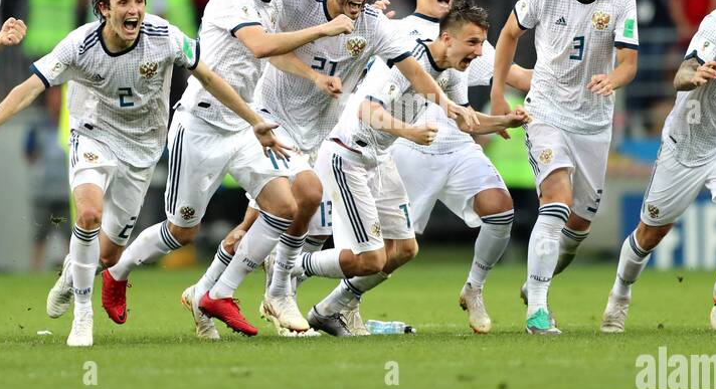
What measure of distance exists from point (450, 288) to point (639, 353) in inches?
287

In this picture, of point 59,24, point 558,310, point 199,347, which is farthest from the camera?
point 59,24

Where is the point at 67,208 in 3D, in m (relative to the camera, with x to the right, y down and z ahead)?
(-3.30, 0.16, 21.20)

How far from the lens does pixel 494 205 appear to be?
12.6 meters

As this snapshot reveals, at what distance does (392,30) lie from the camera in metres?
11.9

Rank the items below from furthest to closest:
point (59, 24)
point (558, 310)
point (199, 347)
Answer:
point (59, 24)
point (558, 310)
point (199, 347)

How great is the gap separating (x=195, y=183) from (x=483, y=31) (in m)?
2.11

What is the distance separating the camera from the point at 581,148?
1264 centimetres

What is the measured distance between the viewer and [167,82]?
11678mm

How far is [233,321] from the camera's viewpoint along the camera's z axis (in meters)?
11.9

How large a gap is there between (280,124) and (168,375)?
3182 mm

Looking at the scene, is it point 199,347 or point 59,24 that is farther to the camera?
point 59,24

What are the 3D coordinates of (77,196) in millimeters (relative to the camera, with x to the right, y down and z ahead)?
(-1720, 12, 11435)

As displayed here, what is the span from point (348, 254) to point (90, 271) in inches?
65.5

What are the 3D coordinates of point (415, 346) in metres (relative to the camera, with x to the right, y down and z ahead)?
(0.35, 0.92, 11.24)

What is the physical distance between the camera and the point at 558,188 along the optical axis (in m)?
12.4

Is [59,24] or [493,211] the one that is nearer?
[493,211]

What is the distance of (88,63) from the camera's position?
1133 centimetres

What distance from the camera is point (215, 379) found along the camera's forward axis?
9402 mm

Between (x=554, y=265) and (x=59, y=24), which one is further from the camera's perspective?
(x=59, y=24)

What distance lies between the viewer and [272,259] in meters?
12.5

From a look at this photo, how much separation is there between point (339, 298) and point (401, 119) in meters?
1.26

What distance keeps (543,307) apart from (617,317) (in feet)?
2.44
